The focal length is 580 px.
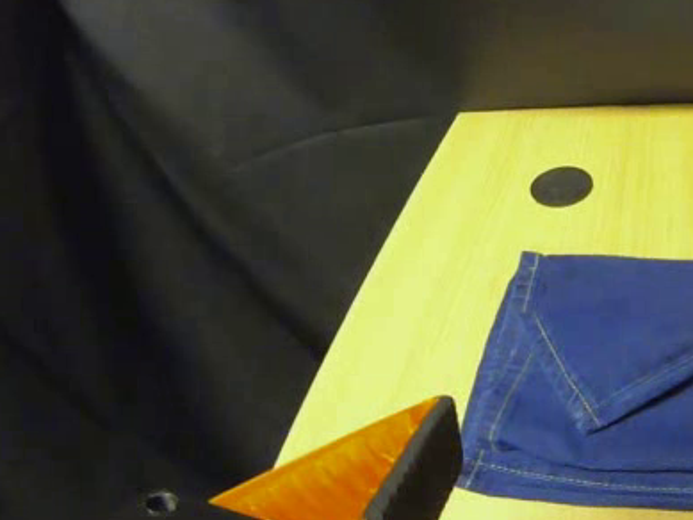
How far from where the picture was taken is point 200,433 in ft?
2.514

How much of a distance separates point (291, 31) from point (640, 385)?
477 millimetres

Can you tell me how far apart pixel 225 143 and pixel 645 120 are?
1.635ft

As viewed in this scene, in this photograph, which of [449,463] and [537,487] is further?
[537,487]

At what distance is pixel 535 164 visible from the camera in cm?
48.5

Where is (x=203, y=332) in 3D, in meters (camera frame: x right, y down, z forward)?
(-0.206, 0.115, 0.782)

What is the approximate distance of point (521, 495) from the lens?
0.268 meters

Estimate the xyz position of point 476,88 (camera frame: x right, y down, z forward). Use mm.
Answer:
(123, -193, 532)

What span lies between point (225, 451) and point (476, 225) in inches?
22.40

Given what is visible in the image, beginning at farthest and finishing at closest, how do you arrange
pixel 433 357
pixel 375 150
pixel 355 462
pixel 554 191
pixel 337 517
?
1. pixel 375 150
2. pixel 554 191
3. pixel 433 357
4. pixel 355 462
5. pixel 337 517

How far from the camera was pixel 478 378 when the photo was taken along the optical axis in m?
0.333

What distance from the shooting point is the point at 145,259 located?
733mm

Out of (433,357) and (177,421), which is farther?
(177,421)

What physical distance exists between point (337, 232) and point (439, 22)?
0.364 m

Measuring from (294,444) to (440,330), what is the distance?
0.438 feet

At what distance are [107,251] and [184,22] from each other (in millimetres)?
321

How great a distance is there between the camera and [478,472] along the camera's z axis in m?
0.286

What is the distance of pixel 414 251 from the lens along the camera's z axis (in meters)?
0.457

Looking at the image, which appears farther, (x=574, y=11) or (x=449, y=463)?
(x=574, y=11)

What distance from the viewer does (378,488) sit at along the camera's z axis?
115mm

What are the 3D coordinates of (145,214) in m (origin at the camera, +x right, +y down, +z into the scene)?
(-0.275, -0.054, 0.732)

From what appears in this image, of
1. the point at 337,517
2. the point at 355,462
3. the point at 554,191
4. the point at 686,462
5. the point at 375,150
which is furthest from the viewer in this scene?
the point at 375,150

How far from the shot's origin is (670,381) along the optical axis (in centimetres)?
26.8
